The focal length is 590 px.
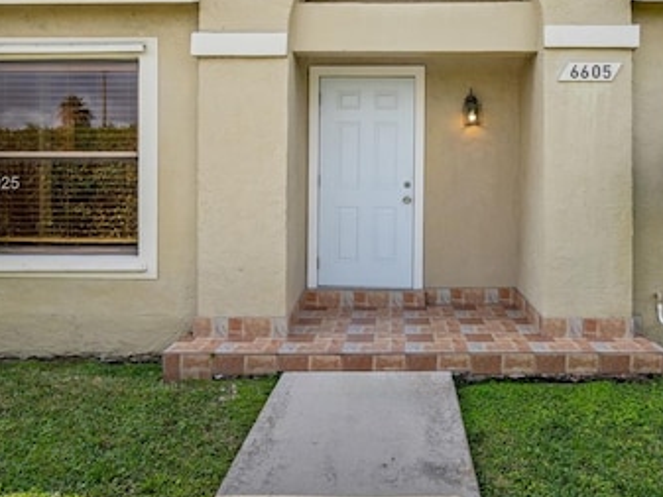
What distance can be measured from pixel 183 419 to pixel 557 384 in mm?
3062

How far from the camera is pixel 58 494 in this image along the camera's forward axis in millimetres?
3728

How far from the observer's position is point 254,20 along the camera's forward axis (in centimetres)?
554

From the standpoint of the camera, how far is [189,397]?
507 centimetres

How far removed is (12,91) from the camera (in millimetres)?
6399

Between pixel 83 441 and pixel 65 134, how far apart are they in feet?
11.1

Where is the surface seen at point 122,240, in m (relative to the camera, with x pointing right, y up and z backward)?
(-2.14, 0.12, -6.44)

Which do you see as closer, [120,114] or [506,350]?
[506,350]

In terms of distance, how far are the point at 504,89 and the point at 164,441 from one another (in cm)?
498

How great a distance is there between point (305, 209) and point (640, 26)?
4.08 metres

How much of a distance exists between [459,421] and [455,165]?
336 centimetres

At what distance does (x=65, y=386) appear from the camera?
549 centimetres

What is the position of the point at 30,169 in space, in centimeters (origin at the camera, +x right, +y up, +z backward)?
(-313, 86, -651)

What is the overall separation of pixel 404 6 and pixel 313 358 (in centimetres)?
347

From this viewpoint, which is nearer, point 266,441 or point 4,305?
point 266,441

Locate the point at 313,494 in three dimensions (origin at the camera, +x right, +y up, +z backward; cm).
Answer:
(-8, -139, -357)

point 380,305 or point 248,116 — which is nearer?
point 248,116

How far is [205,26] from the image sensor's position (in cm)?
561

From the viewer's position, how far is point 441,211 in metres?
6.85

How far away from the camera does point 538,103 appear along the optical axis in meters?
5.52

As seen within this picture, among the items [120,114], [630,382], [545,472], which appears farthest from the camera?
[120,114]

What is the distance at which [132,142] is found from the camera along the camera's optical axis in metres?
6.27

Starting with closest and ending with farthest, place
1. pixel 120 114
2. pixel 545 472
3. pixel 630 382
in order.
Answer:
1. pixel 545 472
2. pixel 630 382
3. pixel 120 114
